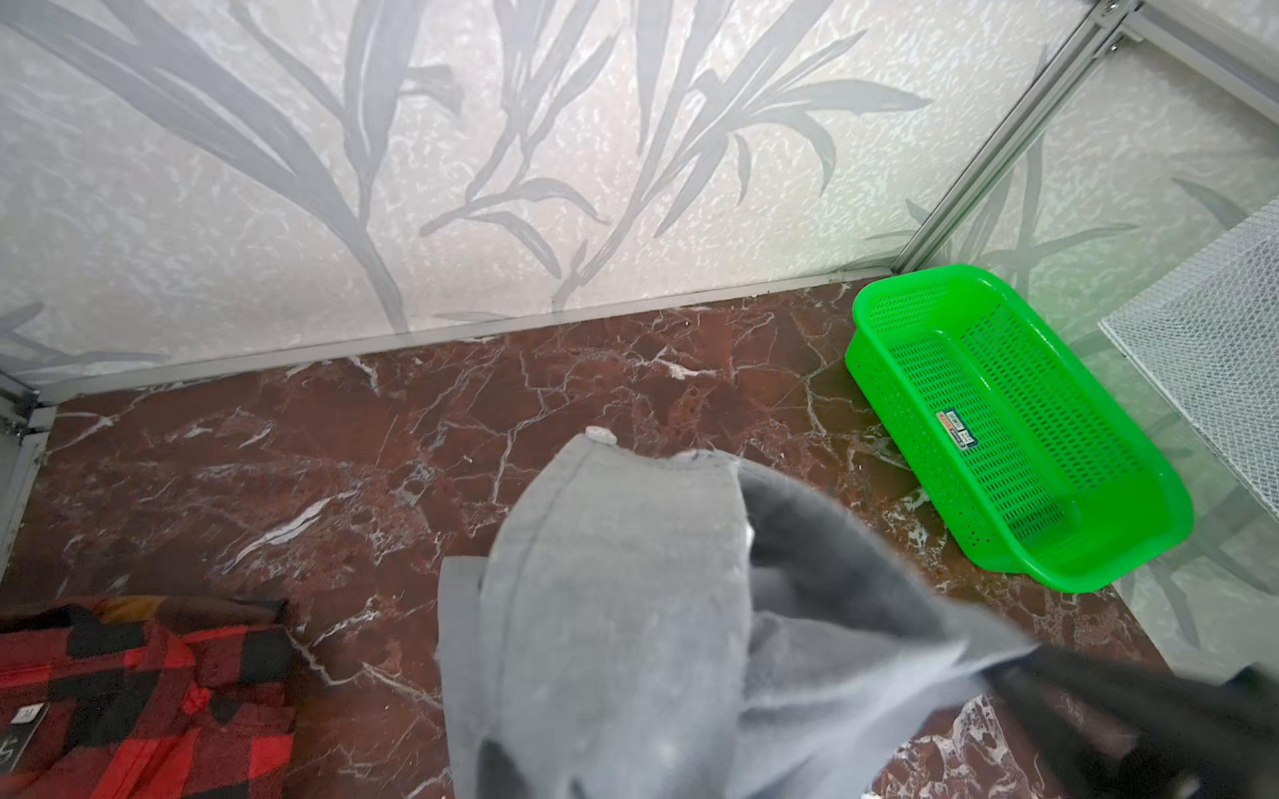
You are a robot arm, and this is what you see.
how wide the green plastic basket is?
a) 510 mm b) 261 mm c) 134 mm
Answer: b)
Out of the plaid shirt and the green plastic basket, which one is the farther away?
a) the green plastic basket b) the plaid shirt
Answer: a)
